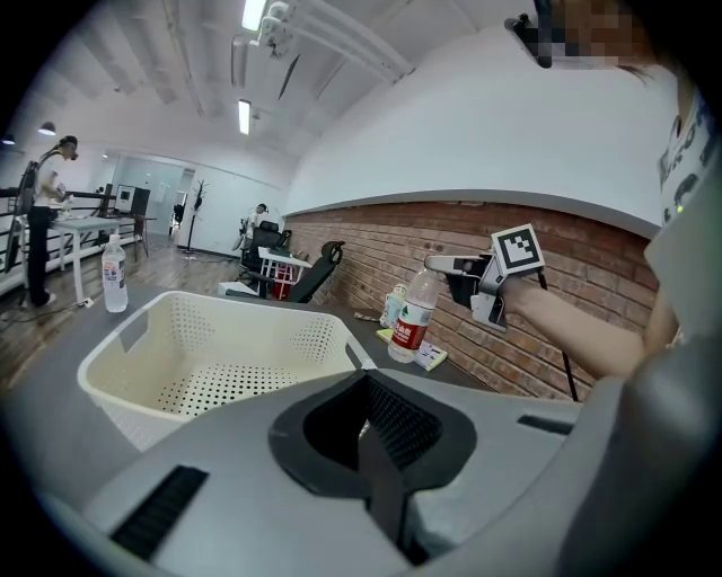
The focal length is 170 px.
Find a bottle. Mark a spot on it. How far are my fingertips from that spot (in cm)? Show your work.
Where the fingertips would meet: pixel (374, 365), depth ≈ 11.0 cm
Bottle: pixel (422, 295), depth ≈ 31.2 cm
Ahead = object depth − fingertip depth = 31.2 − 11.0 = 20.2 cm
Right of the fingertips ≈ 10.4 cm
Down from the fingertips ≈ -3.6 cm
Distance = √(ahead² + right² + down²) = √(20.2² + 10.4² + (-3.6)²) = 23.0 cm
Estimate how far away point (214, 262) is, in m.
3.07
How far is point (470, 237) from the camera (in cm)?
65.3
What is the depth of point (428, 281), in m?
0.31
